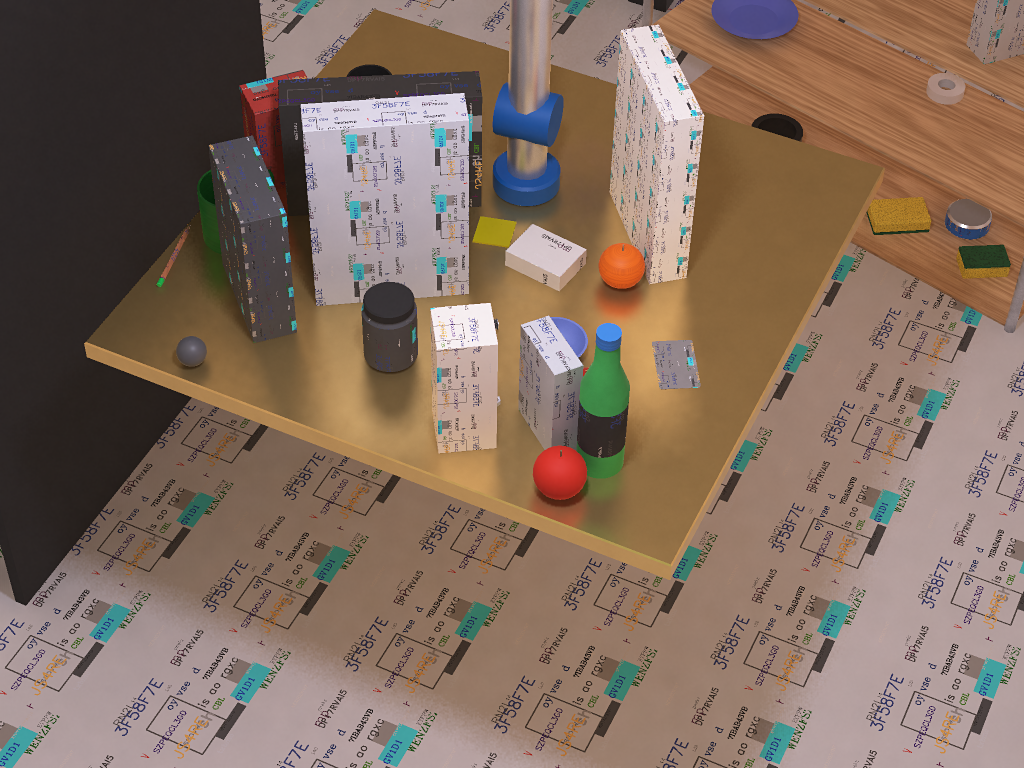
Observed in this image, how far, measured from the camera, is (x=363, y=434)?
2575mm

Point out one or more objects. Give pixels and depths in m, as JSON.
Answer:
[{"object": "box", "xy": [545, 257], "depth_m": 2.759}]

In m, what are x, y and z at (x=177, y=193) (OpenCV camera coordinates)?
(-0.535, -0.305, 3.251)

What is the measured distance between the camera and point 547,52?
270.6 cm

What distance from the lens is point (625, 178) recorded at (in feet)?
9.159

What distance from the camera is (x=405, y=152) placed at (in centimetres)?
255.0

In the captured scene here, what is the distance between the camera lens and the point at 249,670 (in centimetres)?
316.8

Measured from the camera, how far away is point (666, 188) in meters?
2.642

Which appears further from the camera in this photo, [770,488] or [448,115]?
[770,488]

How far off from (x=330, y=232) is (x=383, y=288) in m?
0.106

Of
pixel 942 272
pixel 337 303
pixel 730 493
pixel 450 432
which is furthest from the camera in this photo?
pixel 942 272

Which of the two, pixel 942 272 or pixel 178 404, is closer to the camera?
pixel 178 404

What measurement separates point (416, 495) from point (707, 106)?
1162mm

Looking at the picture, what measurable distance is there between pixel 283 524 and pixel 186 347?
2.610 ft

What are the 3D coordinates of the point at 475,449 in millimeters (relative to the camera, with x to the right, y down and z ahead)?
(-46, 82, 2559)

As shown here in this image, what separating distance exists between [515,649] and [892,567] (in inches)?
25.19

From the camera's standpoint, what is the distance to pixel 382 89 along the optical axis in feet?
8.947

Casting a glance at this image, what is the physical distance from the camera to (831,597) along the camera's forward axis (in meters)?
3.282
